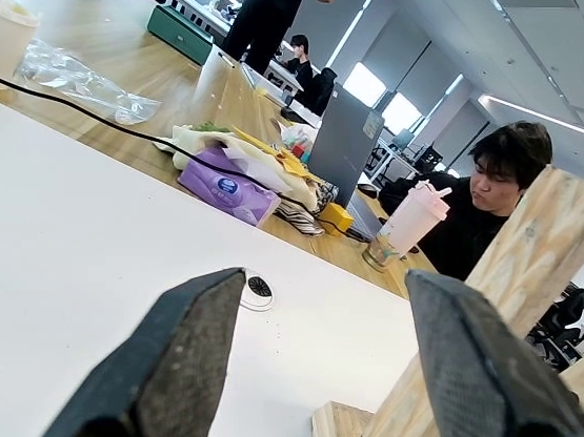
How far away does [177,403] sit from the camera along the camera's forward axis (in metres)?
0.06

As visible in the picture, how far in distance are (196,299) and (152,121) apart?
0.55 meters

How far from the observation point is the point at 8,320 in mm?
191

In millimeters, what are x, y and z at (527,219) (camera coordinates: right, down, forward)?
(119, 0, 153)

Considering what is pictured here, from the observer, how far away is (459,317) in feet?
0.21

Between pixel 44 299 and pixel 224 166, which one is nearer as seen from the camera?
pixel 44 299

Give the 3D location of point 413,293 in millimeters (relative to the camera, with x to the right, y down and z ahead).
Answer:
(35, 22, 89)

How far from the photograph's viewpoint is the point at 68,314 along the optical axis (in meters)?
0.21

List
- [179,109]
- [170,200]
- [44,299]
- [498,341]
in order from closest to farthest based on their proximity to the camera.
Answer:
[498,341] → [44,299] → [170,200] → [179,109]

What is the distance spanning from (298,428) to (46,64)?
56.2cm

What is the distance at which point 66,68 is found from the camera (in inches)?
20.08

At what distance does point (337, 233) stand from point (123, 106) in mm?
422

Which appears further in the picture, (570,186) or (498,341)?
(570,186)

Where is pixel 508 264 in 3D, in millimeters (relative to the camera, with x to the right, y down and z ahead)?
(111, 23, 154)

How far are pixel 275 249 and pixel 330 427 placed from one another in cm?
24.4

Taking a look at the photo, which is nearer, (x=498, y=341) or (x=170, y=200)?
(x=498, y=341)

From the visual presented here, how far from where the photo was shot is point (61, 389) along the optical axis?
17.7 cm

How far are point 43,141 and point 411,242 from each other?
56.3cm

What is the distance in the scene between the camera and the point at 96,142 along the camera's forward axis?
40.9 cm

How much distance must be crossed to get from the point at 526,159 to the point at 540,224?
2.655 ft

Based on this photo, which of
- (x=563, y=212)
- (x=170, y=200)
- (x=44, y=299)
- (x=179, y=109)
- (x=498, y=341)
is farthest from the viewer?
(x=179, y=109)

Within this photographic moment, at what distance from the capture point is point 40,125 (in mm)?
356

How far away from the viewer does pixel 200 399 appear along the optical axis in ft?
0.22
